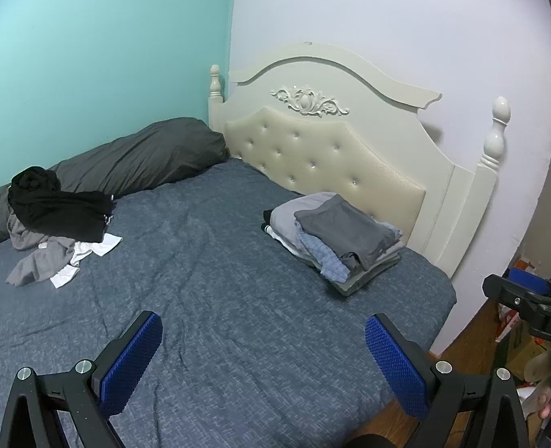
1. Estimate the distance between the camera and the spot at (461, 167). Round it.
22 inches
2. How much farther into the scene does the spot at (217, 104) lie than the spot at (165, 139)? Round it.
11 inches
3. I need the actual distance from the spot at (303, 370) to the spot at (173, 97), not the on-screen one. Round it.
56 inches
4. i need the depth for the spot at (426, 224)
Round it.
28 inches
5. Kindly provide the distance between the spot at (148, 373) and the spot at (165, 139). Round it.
40 inches
